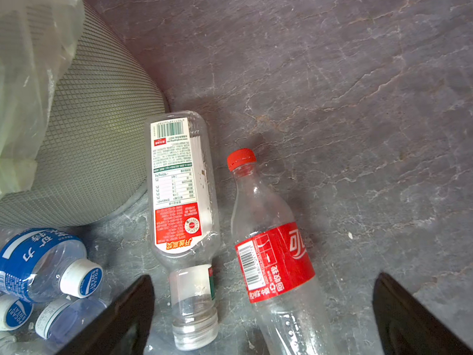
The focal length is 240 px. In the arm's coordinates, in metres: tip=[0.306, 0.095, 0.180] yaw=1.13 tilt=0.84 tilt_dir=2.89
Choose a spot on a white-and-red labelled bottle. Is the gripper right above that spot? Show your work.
White-and-red labelled bottle: pixel (180, 195)
Going straight down, the gripper lands at: (287, 266)
Error right in the picture ~ -0.097 m
Error up in the picture ~ 0.057 m
Picture right, in the arm's axes = (cos(yaw), sin(yaw)) = (cos(1.13), sin(1.13)) = (0.427, 0.904)
Picture up, in the arm's axes = (-sin(yaw), cos(yaw)) = (-0.904, 0.427)
Move = error right * picture right + error up * picture up = -0.097 * (0.427, 0.904) + 0.057 * (-0.904, 0.427) = (-0.093, -0.063) m
Target = tip + move = (0.306, 0.095) + (-0.093, -0.063) = (0.213, 0.032) m
Distance to move = sqrt((-0.093)**2 + (-0.063)**2) = 0.112 m
Lined up (within 0.02 m)? 0.112 >= 0.02, so no
